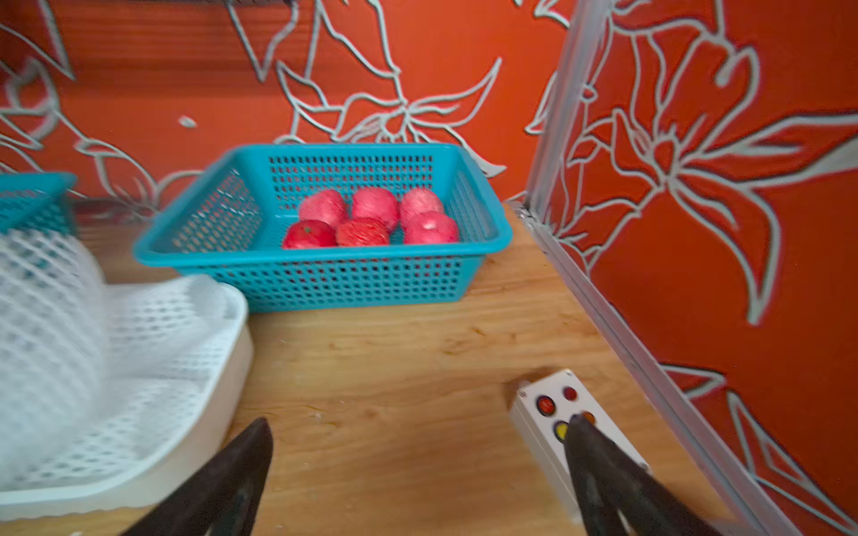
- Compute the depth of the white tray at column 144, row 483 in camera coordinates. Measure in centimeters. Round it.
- 19 cm.
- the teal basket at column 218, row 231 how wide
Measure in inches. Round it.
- 14 in.
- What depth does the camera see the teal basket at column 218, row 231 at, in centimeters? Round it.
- 37 cm.
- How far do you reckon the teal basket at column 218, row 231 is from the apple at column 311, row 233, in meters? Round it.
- 0.12 m.
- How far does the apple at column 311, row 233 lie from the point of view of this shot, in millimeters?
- 359 mm.
